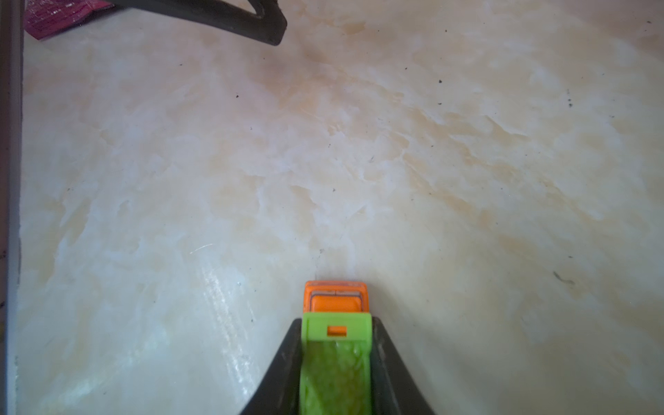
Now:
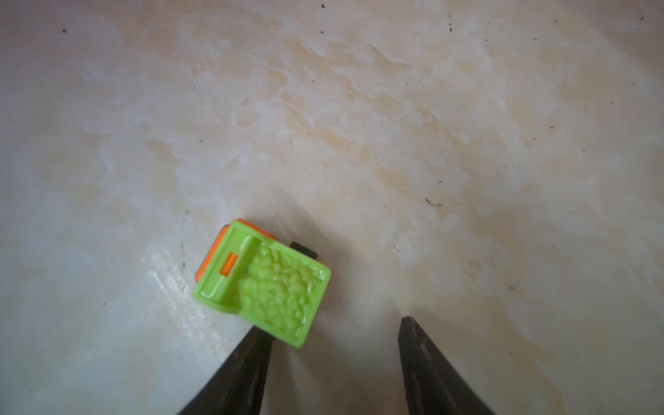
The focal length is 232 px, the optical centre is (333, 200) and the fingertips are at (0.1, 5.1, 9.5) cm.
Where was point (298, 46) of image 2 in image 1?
[418, 114]
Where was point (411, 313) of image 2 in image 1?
[547, 396]
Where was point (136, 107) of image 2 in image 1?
[284, 157]
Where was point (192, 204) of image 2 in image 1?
[325, 244]
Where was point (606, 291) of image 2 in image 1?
out of view
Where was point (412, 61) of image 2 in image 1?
[530, 133]
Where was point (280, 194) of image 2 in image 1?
[403, 246]
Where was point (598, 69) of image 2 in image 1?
out of view
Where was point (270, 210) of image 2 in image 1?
[394, 260]
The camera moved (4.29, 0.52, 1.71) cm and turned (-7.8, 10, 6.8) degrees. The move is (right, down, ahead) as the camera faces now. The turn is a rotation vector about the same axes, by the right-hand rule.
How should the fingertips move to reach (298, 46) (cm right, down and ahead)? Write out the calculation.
Match in image 1: (418, 114)
Lens distortion: small
Without the rotation = (418, 114) rotated by (7.8, -10, -6.8) degrees = (366, 73)
Parallax in x = 366 - 298 = 68 px
Pixels from centre = 366 - 333 = 33 px
Depth = (focal length * move right - pixels from centre * move ahead) / parallax = (232 * 4.29 - 33 * 1.71) / 68 = (995.28 - 56.43) / 68 = 938.85 / 68 = 13.8 cm
Right of the camera ≈ -2.1 cm
Down from the camera ≈ -8.5 cm
From the fingertips = (right, down, depth) - fingertips = (-2.1, -8.5, 13.8) - (0.1, 5.1, 9.5) = (-2.2, -13.6, 4.3) cm
Between the fingers? no
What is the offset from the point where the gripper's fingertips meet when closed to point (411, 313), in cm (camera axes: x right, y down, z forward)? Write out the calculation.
Match in image 1: (547, 396)
Lens distortion: small
Without the rotation = (547, 396) rotated by (7.8, -10, -6.8) degrees = (483, 309)
Parallax in x = 483 - 411 = 72 px
Pixels from centre = 483 - 333 = 150 px
Depth = (focal length * move right - pixels from centre * move ahead) / parallax = (232 * 4.29 - 150 * 1.71) / 72 = (995.28 - 256.5) / 72 = 738.78 / 72 = 10.3 cm
Right of the camera ≈ 3.5 cm
Down from the camera ≈ 4.7 cm
From the fingertips = (right, down, depth) - fingertips = (3.5, 4.7, 10.3) - (0.1, 5.1, 9.5) = (3.4, -0.4, 0.8) cm
Between the fingers? maybe
